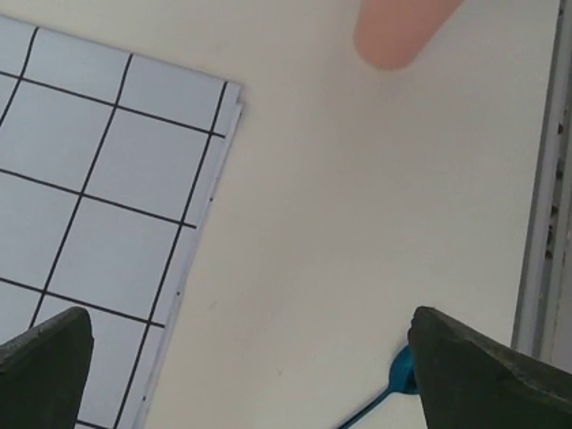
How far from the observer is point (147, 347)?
0.385m

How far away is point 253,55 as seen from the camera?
1.581 feet

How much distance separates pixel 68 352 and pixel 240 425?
282mm

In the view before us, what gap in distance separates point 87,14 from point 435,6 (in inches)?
11.42

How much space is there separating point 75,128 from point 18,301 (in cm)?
14.7

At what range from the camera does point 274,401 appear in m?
0.389

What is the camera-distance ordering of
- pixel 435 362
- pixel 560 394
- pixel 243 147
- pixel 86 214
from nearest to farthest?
pixel 560 394 < pixel 435 362 < pixel 86 214 < pixel 243 147

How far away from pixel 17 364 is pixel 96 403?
30.2 cm

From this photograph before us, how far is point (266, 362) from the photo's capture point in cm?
39.7

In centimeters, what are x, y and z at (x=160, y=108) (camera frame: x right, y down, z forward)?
(-10.6, -8.9, 45.0)

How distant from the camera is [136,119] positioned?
1.457 ft

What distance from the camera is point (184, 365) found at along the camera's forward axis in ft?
1.267

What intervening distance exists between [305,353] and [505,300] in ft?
0.577

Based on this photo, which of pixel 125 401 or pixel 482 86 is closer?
pixel 125 401

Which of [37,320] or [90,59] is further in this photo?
[90,59]

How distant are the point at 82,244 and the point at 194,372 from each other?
0.431 feet

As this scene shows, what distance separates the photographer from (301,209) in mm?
442

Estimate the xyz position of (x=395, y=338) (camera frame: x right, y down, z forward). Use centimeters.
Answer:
(8.6, 9.8, 41.9)

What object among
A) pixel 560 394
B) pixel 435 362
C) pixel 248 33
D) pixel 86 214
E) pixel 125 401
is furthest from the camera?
pixel 248 33

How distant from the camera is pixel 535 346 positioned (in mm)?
469

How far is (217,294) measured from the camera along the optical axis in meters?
0.408

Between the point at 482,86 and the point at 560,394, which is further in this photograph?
the point at 482,86

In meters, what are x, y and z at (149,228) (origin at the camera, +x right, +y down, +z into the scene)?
(-0.108, 0.011, 0.416)
